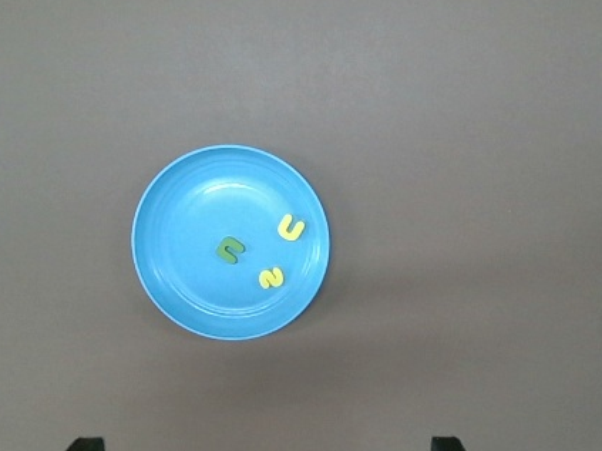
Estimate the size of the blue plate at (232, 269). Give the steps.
True span ≈ 19.6 cm
Edge pixels: (133, 242), (329, 242)
Apparent span = 329 - 133 = 196 px
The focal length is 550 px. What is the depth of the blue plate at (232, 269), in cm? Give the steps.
Distance = focal length · true span / apparent span = 550 · 19.6 / 196 = 55.0 cm
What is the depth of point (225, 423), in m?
0.603
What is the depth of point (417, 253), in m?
0.576
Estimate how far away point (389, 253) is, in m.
0.576
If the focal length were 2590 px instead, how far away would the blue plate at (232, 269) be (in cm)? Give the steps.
Distance = focal length · true span / apparent span = 2590 · 19.6 / 196 = 259.0 cm
